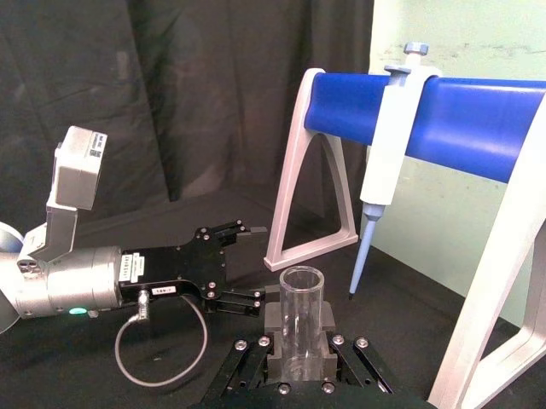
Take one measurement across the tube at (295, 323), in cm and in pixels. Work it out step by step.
Actual span ≈ 1.5 cm
Opposite edges: (282, 323), (320, 323)
Span in pixels = 320 - 282 = 38 px
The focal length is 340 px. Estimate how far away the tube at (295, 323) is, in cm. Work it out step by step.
Depth = focal length × actual span / span in pixels = 340 × 1.5 / 38 = 13.4 cm
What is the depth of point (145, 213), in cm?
70.8
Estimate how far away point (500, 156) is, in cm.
23.8
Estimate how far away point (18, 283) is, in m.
0.270
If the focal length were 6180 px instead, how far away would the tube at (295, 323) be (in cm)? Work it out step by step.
Depth = focal length × actual span / span in pixels = 6180 × 1.5 / 38 = 243.9 cm
